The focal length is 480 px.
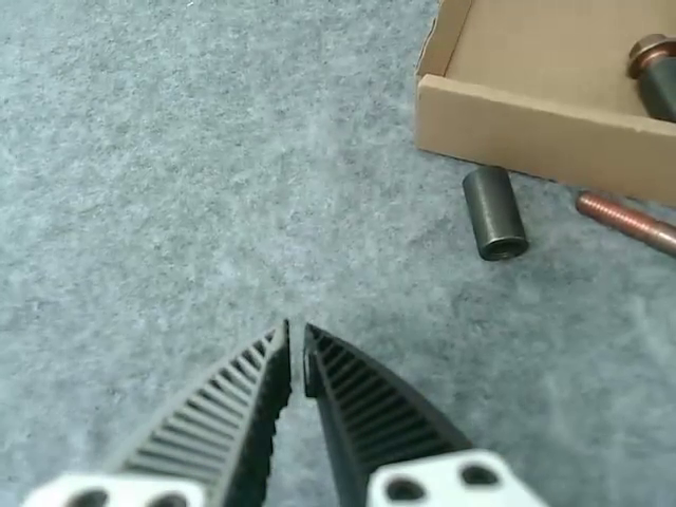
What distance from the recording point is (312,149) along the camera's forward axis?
0.214 m

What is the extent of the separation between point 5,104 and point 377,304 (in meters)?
0.222

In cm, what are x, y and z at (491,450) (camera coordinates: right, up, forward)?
(5.1, -6.4, 15.8)

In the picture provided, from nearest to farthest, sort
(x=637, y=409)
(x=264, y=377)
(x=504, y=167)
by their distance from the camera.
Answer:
(x=264, y=377) < (x=637, y=409) < (x=504, y=167)

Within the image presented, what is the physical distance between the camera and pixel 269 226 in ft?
0.657

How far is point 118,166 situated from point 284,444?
0.482ft

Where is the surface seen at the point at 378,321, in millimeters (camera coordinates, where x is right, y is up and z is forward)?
(15, -25, 179)

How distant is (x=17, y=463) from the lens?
17.5 cm

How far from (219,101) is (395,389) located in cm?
18.3

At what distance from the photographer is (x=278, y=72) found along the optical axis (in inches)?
9.24

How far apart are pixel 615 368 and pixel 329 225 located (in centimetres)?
11.6

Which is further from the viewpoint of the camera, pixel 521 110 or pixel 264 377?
pixel 521 110

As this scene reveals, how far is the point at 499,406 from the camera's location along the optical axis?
0.163 m

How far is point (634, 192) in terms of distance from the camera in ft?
0.598

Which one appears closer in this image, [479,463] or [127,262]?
[479,463]

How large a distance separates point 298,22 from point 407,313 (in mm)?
164

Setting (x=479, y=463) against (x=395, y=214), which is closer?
(x=479, y=463)

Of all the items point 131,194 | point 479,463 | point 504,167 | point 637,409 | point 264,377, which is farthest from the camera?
point 131,194

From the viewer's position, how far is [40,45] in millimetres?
263

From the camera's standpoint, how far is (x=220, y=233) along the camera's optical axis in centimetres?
20.2

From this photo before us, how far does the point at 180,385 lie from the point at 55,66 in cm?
19.1

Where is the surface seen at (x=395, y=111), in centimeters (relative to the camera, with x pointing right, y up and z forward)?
(2.6, 6.5, 21.7)

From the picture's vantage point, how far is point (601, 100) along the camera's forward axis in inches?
8.10
